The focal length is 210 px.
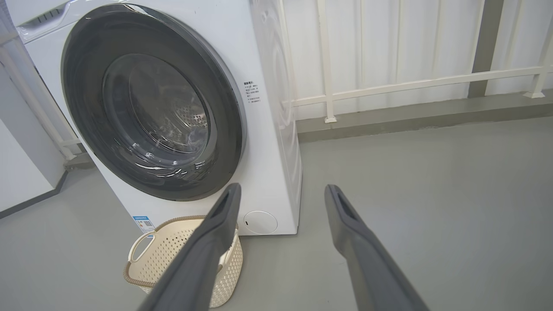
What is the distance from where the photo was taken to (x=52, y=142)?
5.193 feet

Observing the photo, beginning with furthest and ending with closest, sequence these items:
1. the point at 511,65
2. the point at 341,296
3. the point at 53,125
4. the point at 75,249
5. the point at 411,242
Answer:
the point at 53,125 > the point at 511,65 > the point at 75,249 > the point at 411,242 > the point at 341,296

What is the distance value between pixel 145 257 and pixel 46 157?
1502mm

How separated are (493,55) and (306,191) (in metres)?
1.154

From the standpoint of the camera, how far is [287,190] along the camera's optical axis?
0.566m

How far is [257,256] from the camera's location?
2.043ft

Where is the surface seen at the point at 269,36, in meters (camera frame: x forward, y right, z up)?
(0.509, -0.013, 0.286)

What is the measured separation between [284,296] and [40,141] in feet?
6.406

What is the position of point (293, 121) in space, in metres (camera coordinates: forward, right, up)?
(0.762, 0.064, 0.120)

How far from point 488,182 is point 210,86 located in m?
0.908

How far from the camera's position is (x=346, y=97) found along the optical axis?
117.0cm

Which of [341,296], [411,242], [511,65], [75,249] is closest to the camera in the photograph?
[341,296]

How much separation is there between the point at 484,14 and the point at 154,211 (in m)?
1.615

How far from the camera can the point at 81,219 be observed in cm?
100.5

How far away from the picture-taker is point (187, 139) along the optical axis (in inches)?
24.71

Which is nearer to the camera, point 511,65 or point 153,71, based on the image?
point 153,71

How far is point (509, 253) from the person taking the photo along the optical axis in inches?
18.35

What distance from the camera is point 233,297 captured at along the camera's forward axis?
527 mm

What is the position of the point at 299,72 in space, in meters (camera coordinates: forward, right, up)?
(1.151, 0.131, 0.446)

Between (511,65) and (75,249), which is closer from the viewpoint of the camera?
(75,249)

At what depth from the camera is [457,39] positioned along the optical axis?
3.281ft

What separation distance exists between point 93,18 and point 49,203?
1436 millimetres
